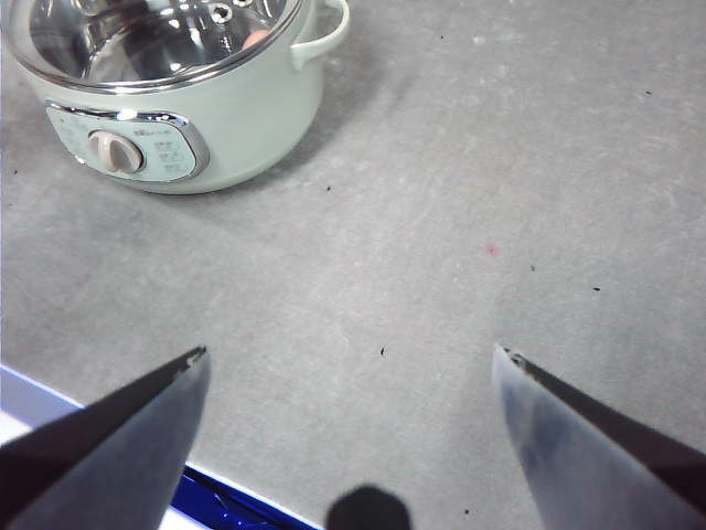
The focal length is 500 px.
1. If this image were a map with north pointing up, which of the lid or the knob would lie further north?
the lid
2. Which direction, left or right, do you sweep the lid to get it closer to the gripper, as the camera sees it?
right
